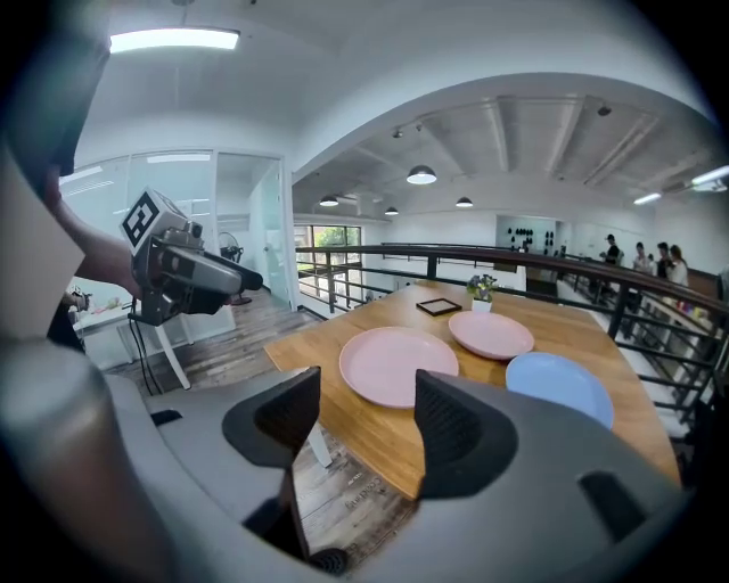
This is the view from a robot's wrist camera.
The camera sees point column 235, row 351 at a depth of 1.57 m.
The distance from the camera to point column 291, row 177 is 2.16 m.
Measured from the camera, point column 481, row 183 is 4.34 m away.
